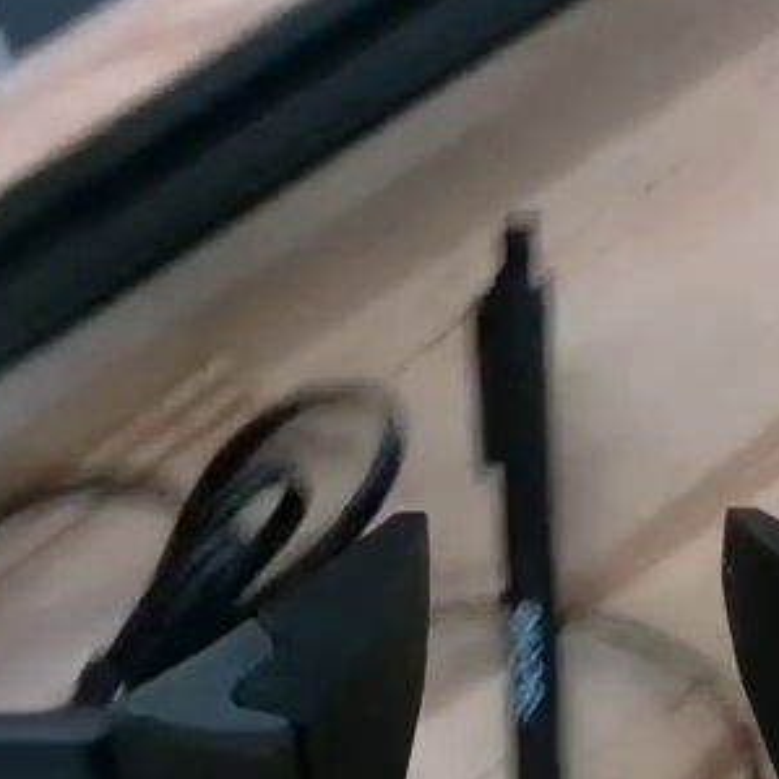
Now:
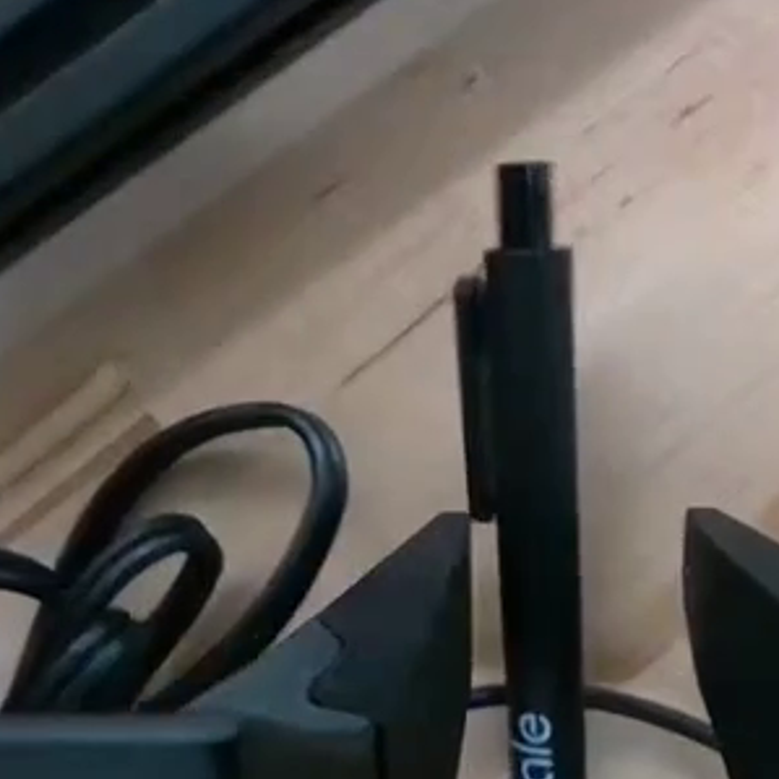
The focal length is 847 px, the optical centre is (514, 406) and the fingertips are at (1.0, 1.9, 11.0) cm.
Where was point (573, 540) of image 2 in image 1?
[546, 499]
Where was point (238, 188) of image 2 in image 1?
[328, 227]
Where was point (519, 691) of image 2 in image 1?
[513, 604]
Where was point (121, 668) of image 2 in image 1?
[228, 575]
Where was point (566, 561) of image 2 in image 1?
[540, 514]
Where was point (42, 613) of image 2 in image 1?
[175, 533]
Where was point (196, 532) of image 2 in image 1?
[293, 476]
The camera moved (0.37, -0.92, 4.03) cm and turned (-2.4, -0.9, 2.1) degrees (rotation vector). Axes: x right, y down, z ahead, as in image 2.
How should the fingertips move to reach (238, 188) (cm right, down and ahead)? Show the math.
In image 1: (328, 227)
Lens distortion: small
With the camera's turn undone = (328, 227) rotated by (2.4, 0.9, -2.1) degrees = (333, 197)
Disparity in x = 333 - 238 = 95 px
Pixels from centre = 333 - 514 = -181 px
Depth = (focal length × move right - pixels from centre × move ahead) / disparity = (847 × 0.37 - (-181) × 4.03) / 95 = (313.39 - (-729.43)) / 95 = 1042.82 / 95 = 11.0 cm
Right of the camera = (x - centre x) × depth / focal length = (238 - 514) × 11.0 / 847 = -3.6 cm
Down from the camera = (y - centre y) × depth / focal length = (188 - 406) × 11.0 / 847 = -2.8 cm
From the fingertips = (right, down, depth) - fingertips = (-3.6, -2.8, 11.0) - (1.0, 1.9, 11.0) = (-4.6, -4.7, 0.0) cm
Between the fingers? no
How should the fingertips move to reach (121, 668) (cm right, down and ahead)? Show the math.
In image 1: (228, 575)
Lens distortion: small
With the camera's turn undone = (228, 575) rotated by (2.4, 0.9, -2.1) degrees = (251, 548)
Disparity in x = 251 - 121 = 130 px
Pixels from centre = 251 - 514 = -263 px
Depth = (focal length × move right - pixels from centre × move ahead) / disparity = (847 × 0.37 - (-263) × 4.03) / 130 = (313.39 - (-1059.89)) / 130 = 1373.28 / 130 = 10.6 cm
Right of the camera = (x - centre x) × depth / focal length = (121 - 514) × 10.6 / 847 = -4.9 cm
Down from the camera = (y - centre y) × depth / focal length = (668 - 406) × 10.6 / 847 = 3.3 cm
From the fingertips = (right, down, depth) - fingertips = (-4.9, 3.3, 10.6) - (1.0, 1.9, 11.0) = (-5.9, 1.4, -0.4) cm
Between the fingers? no
